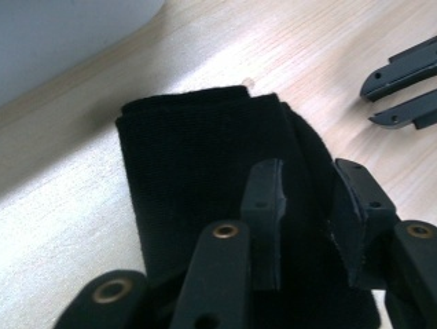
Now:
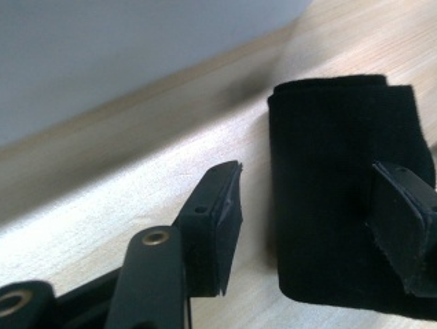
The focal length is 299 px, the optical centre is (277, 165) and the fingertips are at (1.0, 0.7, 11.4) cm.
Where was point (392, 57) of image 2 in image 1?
[291, 42]
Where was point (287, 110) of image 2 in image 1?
[136, 137]
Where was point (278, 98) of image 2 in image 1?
[123, 123]
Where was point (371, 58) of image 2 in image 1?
[265, 48]
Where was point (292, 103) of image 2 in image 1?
[139, 128]
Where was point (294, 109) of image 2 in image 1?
[143, 135]
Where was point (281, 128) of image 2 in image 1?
[131, 159]
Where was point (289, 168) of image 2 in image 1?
[145, 207]
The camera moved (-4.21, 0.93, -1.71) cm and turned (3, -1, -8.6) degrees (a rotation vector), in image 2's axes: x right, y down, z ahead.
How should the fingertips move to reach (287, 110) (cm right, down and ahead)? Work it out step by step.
Same point in image 1: (136, 137)
Lens distortion: small
Without the rotation = (136, 137) rotated by (-3, 1, 8.6) degrees = (148, 133)
Disparity in x = 148 - 287 = -139 px
Pixels from centre = 148 - 277 = -129 px
Depth = (focal length * move right - pixels from centre * move ahead) / disparity = (299 * (-4.21) - (-129) * (-1.71)) / (-139) = (-1258.79 - 220.59) / (-139) = -1479.38 / (-139) = 10.6 cm
Right of the camera = (x - centre x) * depth / focal length = (287 - 277) * 10.6 / 299 = 0.4 cm
Down from the camera = (y - centre y) * depth / focal length = (110 - 165) * 10.6 / 299 = -1.9 cm
Offset = (right, down, depth) - fingertips = (0.4, -1.9, 10.6) - (1.0, 0.7, 11.4) = (-0.6, -2.6, -0.8) cm
Between the fingers? no
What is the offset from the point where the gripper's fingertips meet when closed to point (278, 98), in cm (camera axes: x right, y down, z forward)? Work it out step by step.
Same point in image 1: (123, 123)
Lens distortion: small
Without the rotation = (123, 123) rotated by (-3, 1, 8.6) degrees = (137, 117)
Disparity in x = 137 - 278 = -141 px
Pixels from centre = 137 - 277 = -140 px
Depth = (focal length * move right - pixels from centre * move ahead) / disparity = (299 * (-4.21) - (-140) * (-1.71)) / (-141) = (-1258.79 - 239.4) / (-141) = -1498.19 / (-141) = 10.6 cm
Right of the camera = (x - centre x) * depth / focal length = (278 - 277) * 10.6 / 299 = 0.0 cm
Down from the camera = (y - centre y) * depth / focal length = (98 - 165) * 10.6 / 299 = -2.4 cm
Offset = (right, down, depth) - fingertips = (0.0, -2.4, 10.6) - (1.0, 0.7, 11.4) = (-1.0, -3.1, -0.8) cm
Between the fingers? no
